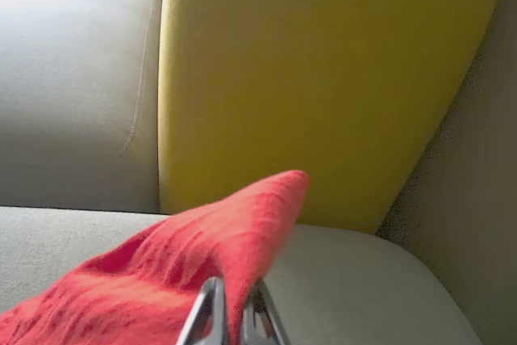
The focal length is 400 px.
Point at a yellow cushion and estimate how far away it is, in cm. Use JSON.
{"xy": [325, 22], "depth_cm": 35.3}
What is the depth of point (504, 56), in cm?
36.7
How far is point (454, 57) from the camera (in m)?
0.382
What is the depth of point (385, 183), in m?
0.477
